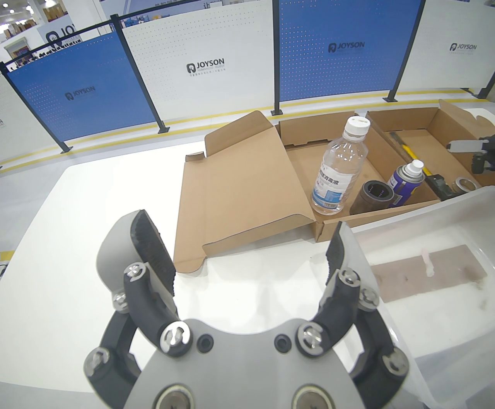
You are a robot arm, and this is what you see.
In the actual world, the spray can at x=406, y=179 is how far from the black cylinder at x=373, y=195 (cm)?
5.5
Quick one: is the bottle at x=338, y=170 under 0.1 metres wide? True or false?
True
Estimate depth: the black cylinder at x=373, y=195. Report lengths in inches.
12.0
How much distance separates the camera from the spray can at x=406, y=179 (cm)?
28.9
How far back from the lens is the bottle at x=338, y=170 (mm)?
288
